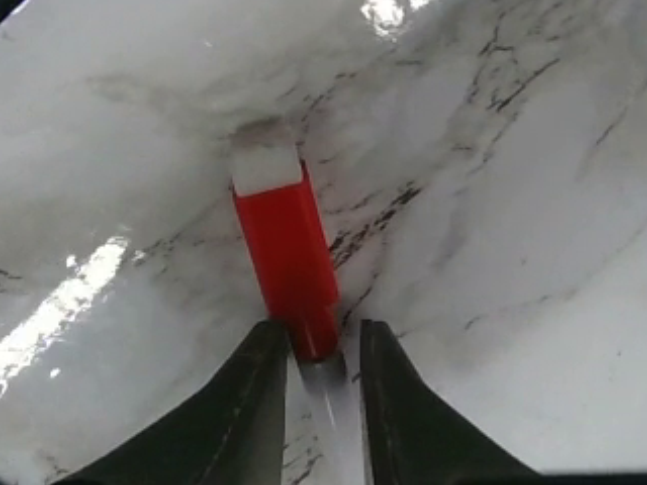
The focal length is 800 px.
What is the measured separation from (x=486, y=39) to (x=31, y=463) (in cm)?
11.9

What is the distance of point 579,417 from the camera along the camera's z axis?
0.551 feet

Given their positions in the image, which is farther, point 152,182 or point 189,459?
point 152,182

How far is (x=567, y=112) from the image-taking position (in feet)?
0.46

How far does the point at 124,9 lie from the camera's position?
0.13 metres

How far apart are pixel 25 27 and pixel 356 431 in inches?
3.87

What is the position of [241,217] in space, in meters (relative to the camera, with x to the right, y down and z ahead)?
(-0.014, -0.004, 0.137)

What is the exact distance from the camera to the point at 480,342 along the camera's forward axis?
158mm

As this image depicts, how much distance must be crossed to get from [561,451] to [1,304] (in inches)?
4.65

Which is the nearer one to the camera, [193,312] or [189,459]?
[189,459]

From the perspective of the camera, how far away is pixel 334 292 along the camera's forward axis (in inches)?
5.68

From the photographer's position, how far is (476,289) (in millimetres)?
153

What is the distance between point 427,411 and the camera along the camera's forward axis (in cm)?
9.9

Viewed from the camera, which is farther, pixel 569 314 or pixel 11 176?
pixel 569 314

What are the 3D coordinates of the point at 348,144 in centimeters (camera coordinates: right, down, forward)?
(0.5, -1.7, 13.9)

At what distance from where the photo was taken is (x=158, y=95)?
0.436 ft

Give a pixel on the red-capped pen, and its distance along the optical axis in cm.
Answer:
[284,241], 13.7 cm
